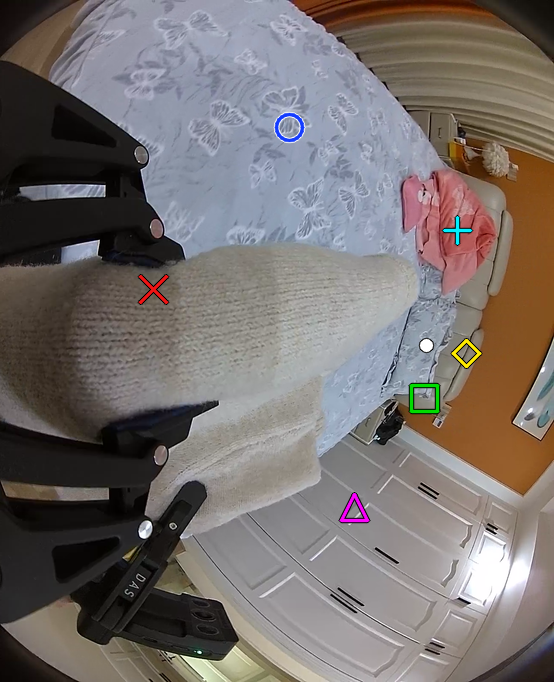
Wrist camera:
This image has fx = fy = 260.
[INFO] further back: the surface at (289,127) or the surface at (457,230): the surface at (457,230)
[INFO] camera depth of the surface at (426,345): 1.4 m
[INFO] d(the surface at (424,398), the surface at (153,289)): 2.1 m
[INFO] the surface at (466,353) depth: 1.6 m
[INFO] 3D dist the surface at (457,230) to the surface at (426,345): 0.7 m
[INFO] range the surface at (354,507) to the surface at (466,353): 1.4 m
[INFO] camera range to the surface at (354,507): 1.6 m
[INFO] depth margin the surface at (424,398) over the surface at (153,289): 1.7 m
